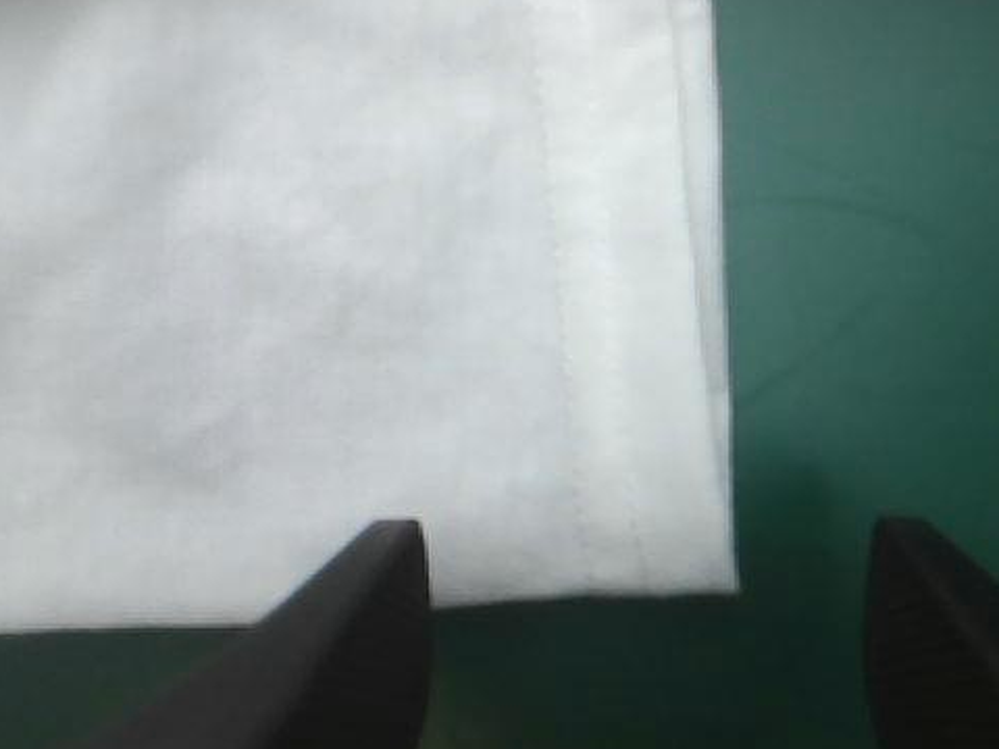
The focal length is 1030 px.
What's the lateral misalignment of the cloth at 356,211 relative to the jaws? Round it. 4cm to the left.
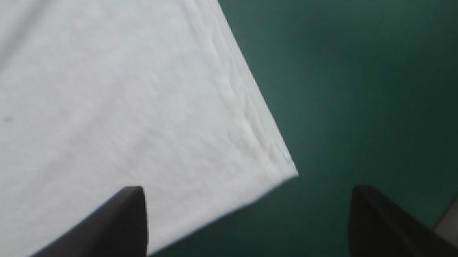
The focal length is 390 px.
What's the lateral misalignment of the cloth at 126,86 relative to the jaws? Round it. 9cm to the left.
